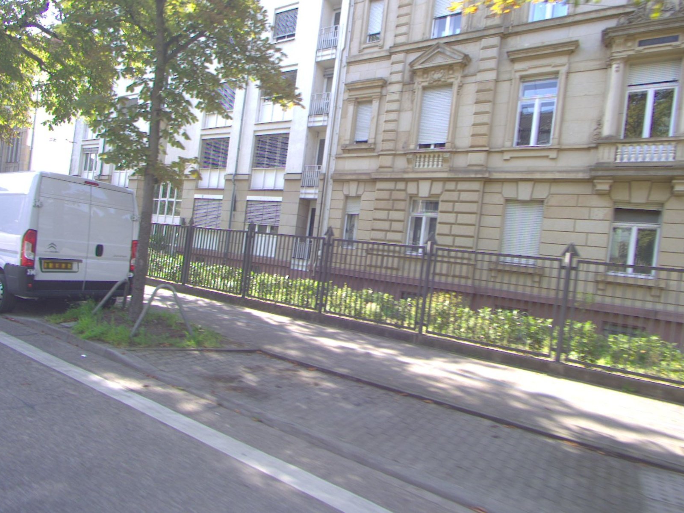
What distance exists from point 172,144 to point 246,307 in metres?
4.80

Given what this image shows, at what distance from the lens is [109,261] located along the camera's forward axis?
8.20 m

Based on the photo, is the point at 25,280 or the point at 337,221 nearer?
the point at 25,280

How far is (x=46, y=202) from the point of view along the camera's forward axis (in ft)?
23.8

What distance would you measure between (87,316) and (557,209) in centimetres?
1241

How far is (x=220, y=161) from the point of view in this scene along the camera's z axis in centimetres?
2114

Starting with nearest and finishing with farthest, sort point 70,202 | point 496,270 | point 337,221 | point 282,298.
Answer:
point 70,202
point 282,298
point 496,270
point 337,221

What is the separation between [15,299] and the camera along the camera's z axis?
24.3 feet

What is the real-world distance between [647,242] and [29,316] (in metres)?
19.4

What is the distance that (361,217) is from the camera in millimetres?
16416

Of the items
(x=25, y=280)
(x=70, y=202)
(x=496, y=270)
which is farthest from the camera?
(x=496, y=270)

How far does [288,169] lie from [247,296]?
8.57 meters

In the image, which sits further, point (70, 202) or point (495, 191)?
point (495, 191)

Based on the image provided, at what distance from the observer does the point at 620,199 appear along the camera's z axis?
470 inches

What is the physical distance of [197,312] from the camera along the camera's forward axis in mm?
9462

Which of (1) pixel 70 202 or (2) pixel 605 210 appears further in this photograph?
(2) pixel 605 210

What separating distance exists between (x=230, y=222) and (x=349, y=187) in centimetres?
653

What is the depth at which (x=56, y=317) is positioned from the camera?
7.09 meters

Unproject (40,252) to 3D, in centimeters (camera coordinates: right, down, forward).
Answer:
(-514, -6, 718)

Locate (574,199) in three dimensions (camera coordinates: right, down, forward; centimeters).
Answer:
(692, -163, 1261)

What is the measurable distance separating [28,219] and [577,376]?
946cm

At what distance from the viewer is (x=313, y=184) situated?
58.6 feet

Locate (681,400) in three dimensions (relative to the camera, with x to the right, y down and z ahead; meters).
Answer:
(5.08, 2.08, 6.27)
